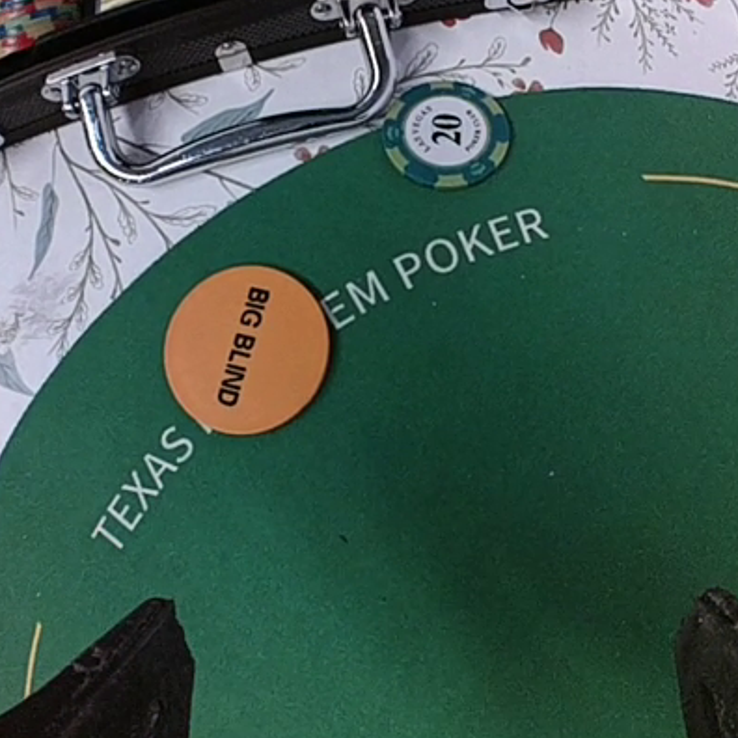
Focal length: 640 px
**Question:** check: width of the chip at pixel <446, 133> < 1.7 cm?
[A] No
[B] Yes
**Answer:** [A]

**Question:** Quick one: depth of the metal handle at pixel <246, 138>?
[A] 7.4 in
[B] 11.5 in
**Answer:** [A]

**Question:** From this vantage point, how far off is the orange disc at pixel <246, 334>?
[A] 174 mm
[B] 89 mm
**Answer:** [A]

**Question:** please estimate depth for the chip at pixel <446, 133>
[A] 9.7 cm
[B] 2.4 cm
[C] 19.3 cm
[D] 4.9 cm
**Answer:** [C]

